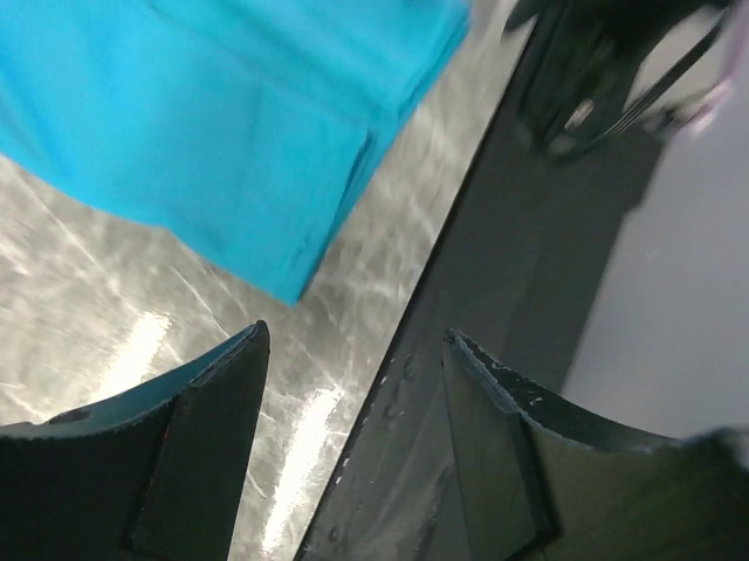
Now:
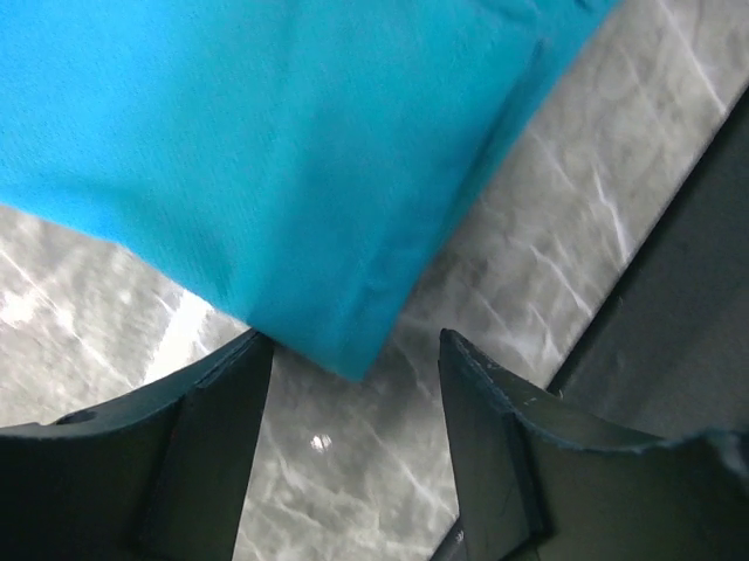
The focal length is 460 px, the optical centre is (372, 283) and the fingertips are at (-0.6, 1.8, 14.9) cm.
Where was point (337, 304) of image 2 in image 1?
[282, 262]
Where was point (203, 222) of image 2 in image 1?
[207, 220]
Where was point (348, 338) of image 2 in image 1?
[289, 281]
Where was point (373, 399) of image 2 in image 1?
[304, 327]
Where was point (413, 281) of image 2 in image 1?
[322, 249]
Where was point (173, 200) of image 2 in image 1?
[191, 209]
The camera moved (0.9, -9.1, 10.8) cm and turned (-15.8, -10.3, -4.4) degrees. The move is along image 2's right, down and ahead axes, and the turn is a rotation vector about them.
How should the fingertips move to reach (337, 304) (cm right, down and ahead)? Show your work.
Same point in image 1: (282, 262)
Lens distortion: small
Corrected for the turn = (282, 262) rotated by (15.8, 10.3, 4.4) degrees = (371, 127)
Disparity in y = 127 - 304 = -177 px
Pixels from centre = 127 - 283 = -156 px
Depth = (focal length * move down - pixels from centre * move ahead) / disparity = (460 * (-9.1) - (-156) * 10.8) / (-177) = (-4186 - (-1684.8)) / (-177) = -2501.2 / (-177) = 14.1 cm
Right of the camera = (x - centre x) * depth / focal length = (337 - 372) * 14.1 / 460 = -1.1 cm
Down from the camera = (y - centre y) * depth / focal length = (304 - 283) * 14.1 / 460 = 0.6 cm
Offset = (right, down, depth) - fingertips = (-1.1, 0.6, 14.1) - (-0.6, 1.8, 14.9) = (-0.5, -1.2, -0.8) cm
Is that point where the fingertips would close? maybe
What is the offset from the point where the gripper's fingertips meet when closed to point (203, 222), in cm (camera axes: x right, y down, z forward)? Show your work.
Same point in image 1: (207, 220)
Lens distortion: small
Corrected for the turn = (207, 220) rotated by (15.8, 10.3, 4.4) degrees = (297, 78)
Disparity in y = 78 - 222 = -144 px
Pixels from centre = 78 - 283 = -205 px
Depth = (focal length * move down - pixels from centre * move ahead) / disparity = (460 * (-9.1) - (-205) * 10.8) / (-144) = (-4186 - (-2214)) / (-144) = -1972 / (-144) = 13.7 cm
Right of the camera = (x - centre x) * depth / focal length = (203 - 372) * 13.7 / 460 = -5.0 cm
Down from the camera = (y - centre y) * depth / focal length = (222 - 283) * 13.7 / 460 = -1.8 cm
Offset = (right, down, depth) - fingertips = (-5.0, -1.8, 13.7) - (-0.6, 1.8, 14.9) = (-4.4, -3.6, -1.2) cm
Is that point where the fingertips would close? no
